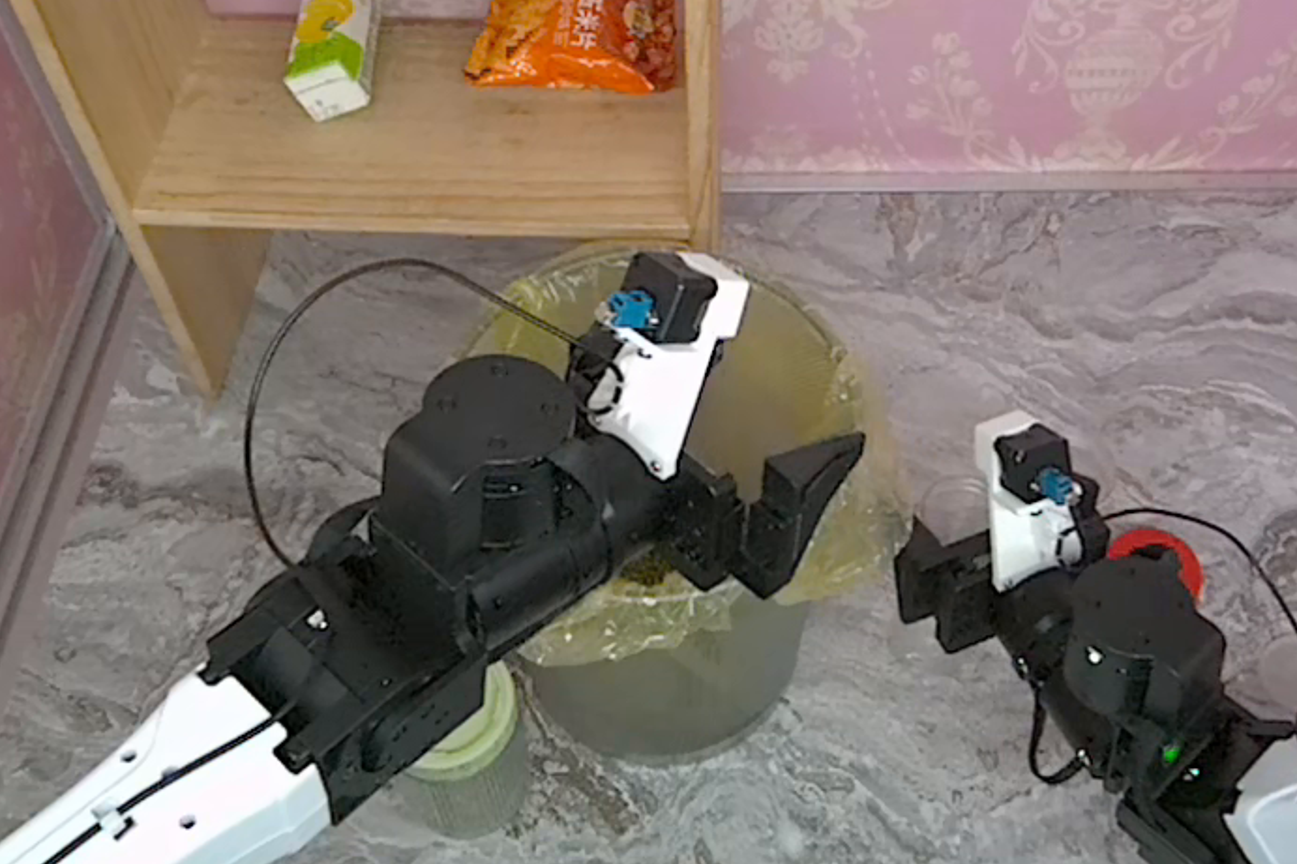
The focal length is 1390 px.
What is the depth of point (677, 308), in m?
0.563
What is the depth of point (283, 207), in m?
0.922
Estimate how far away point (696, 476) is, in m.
0.588
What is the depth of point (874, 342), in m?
1.126
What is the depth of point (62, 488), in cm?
106.1
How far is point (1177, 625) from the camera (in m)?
0.650
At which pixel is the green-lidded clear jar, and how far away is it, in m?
(475, 782), 0.763 m
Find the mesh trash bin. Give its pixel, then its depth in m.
(664, 658), 0.676 m
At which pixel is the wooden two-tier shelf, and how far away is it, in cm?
(180, 120), 97.9 cm
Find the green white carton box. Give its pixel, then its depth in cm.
(330, 68), 94.1 cm
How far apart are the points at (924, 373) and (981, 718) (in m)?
0.286
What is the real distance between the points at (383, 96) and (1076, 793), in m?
0.664
